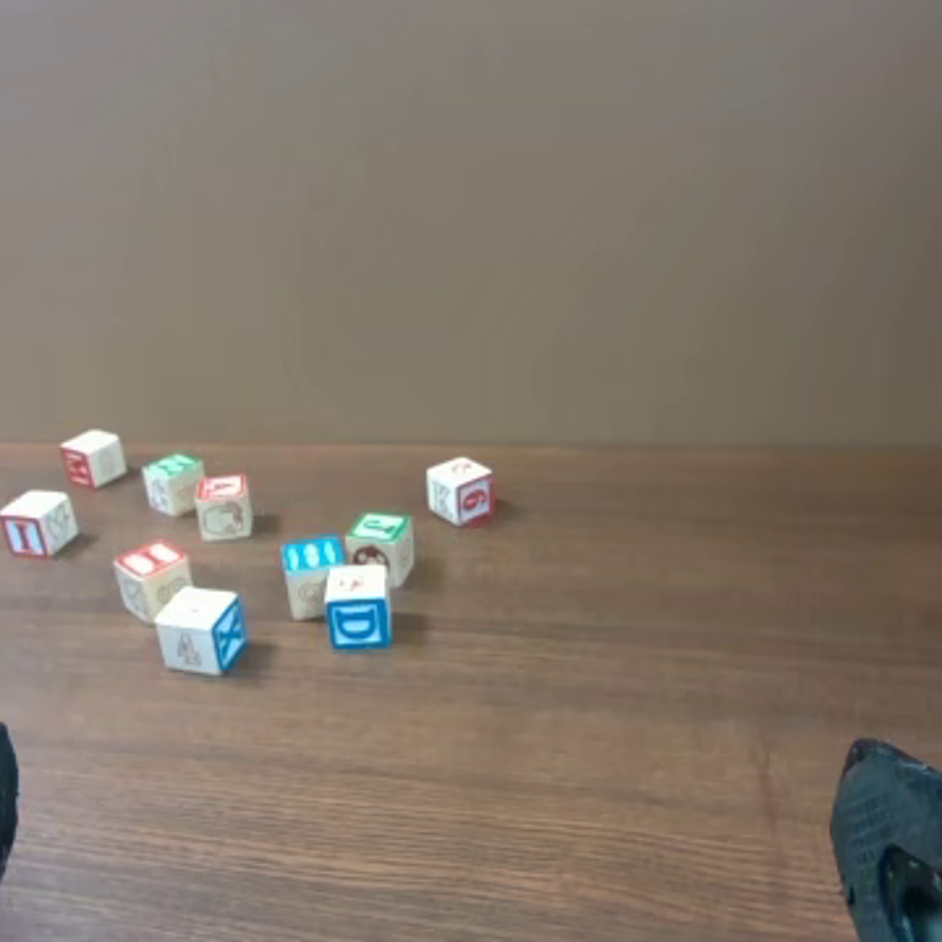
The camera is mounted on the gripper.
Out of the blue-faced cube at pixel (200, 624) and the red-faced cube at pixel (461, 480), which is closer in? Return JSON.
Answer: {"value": "blue-faced cube"}
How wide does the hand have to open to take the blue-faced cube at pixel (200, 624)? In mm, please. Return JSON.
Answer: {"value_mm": 40}
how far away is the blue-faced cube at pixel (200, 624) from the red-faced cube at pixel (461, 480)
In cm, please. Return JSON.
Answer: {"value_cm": 18.4}
